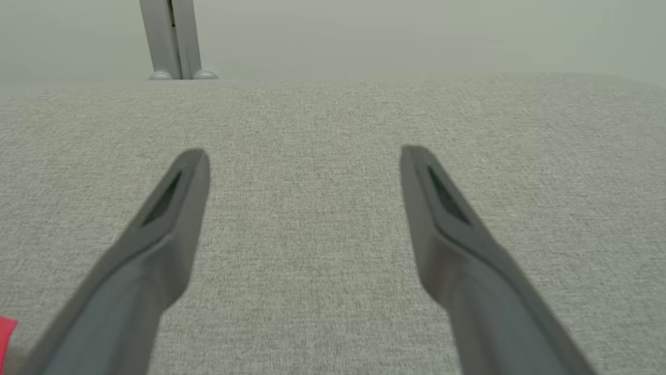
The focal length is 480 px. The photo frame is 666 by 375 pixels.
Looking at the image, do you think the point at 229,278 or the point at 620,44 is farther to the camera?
the point at 620,44

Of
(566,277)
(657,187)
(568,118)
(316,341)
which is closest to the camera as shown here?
(316,341)

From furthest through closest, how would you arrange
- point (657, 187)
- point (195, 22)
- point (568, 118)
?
1. point (195, 22)
2. point (568, 118)
3. point (657, 187)

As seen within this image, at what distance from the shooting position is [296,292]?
22.8 cm

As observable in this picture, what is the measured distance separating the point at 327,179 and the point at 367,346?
10.8 centimetres

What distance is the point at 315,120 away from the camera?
0.347 meters

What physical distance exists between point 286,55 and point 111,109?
38.8 cm

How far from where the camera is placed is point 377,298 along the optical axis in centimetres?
22.9

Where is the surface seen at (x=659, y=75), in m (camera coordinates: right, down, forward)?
(0.494, -0.171, 0.750)

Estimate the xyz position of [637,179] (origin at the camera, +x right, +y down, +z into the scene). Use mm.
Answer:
(186, -6, 312)

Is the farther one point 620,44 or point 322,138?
point 620,44

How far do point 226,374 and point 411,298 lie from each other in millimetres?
88

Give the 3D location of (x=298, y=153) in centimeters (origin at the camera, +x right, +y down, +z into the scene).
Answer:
(-2.2, -2.2, 31.2)

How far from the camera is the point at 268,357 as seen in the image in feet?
0.669

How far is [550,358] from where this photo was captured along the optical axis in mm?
67

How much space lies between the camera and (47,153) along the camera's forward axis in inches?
11.77

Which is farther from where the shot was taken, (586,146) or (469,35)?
(469,35)

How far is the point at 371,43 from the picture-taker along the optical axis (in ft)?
2.275

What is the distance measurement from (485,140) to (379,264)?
0.459 feet

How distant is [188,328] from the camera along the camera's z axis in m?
0.210

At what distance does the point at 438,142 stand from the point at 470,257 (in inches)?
10.06

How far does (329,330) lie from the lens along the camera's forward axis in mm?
215

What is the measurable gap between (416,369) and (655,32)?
2.378ft
